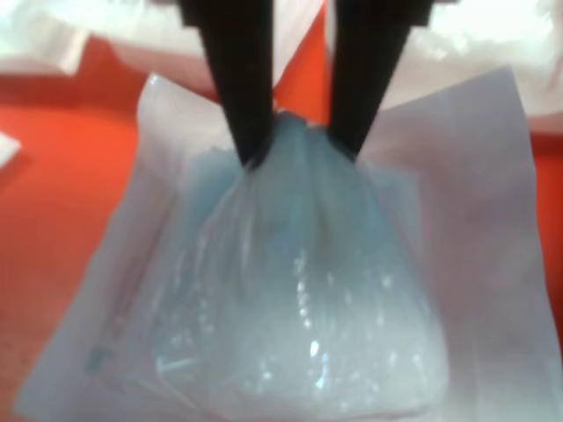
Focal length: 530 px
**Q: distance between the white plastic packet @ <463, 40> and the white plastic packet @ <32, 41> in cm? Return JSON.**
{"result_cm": 13.9}

